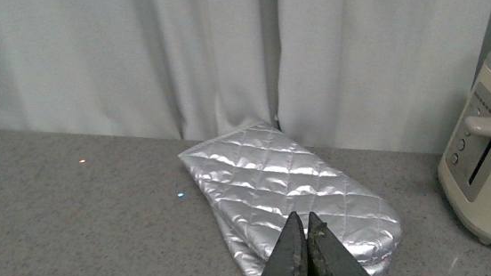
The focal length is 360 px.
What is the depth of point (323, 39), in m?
0.44
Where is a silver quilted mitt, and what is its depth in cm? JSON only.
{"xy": [255, 174], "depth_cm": 44.0}
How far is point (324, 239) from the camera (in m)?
0.08
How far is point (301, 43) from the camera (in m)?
0.44
